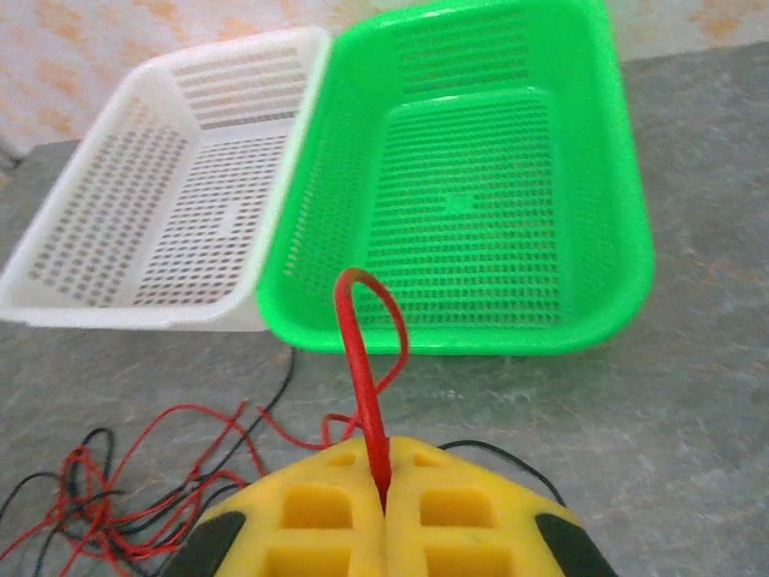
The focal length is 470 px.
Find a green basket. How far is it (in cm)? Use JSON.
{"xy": [469, 171], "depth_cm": 46.5}
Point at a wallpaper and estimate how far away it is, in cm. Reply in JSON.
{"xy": [67, 48], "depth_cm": 58.1}
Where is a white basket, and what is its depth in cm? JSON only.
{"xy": [150, 233], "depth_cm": 53.3}
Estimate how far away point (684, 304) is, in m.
0.351
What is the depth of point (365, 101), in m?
0.516
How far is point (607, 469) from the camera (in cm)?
31.0
